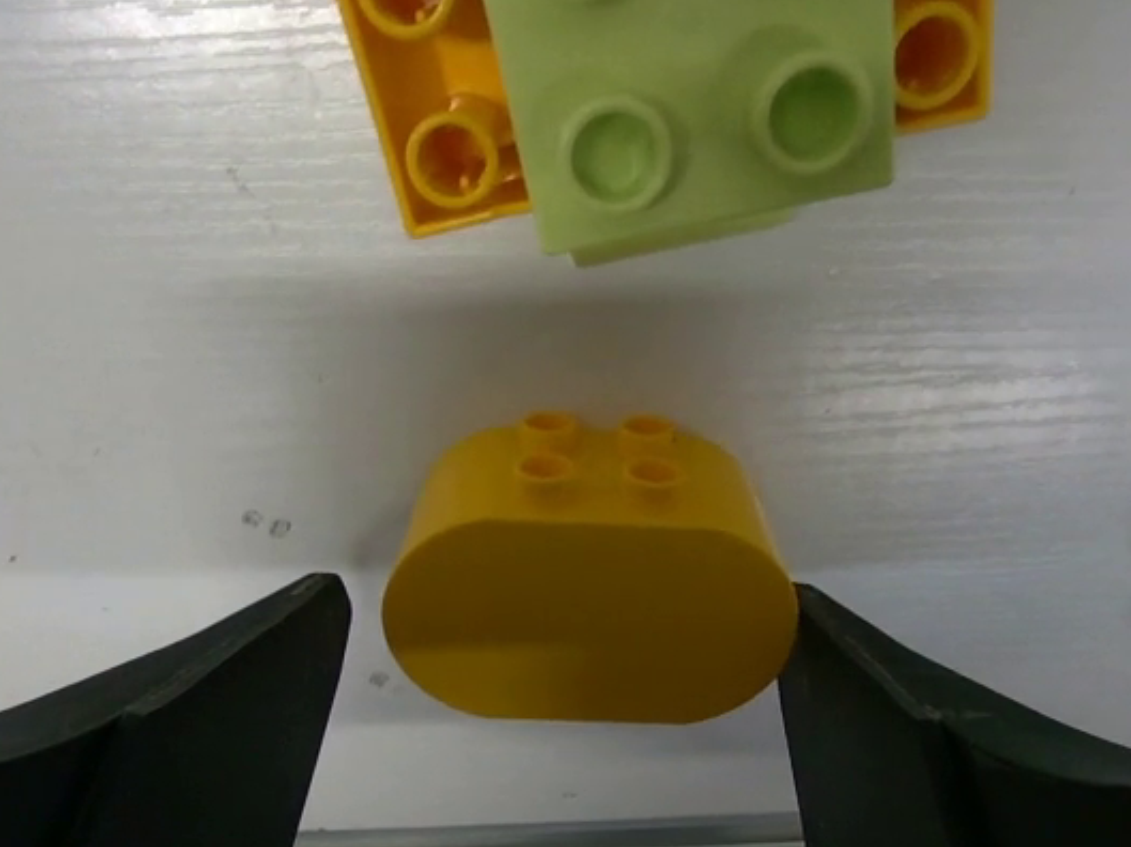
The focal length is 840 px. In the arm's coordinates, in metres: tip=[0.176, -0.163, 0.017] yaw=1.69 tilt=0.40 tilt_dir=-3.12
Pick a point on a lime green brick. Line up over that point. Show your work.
Lime green brick: pixel (685, 112)
Spot straight below the gripper: (549, 597)
Offset right in the image: about 0.013 m
Offset up in the image: about 0.080 m
Image right, in the arm's axes = (cos(yaw), sin(yaw)) = (cos(1.69), sin(1.69)) = (-0.119, 0.993)
Image up, in the arm's axes = (-sin(yaw), cos(yaw)) = (-0.993, -0.119)
Move = offset right * image right + offset up * image up = 0.013 * (-0.119, 0.993) + 0.080 * (-0.993, -0.119) = (-0.081, 0.003) m
Goal = tip + move = (0.176, -0.163) + (-0.081, 0.003) = (0.095, -0.160) m
Length of the move = sqrt((-0.081)^2 + 0.003^2) = 0.081 m
Lined up before the move (within 0.02 m)? 0.081 >= 0.02, so no
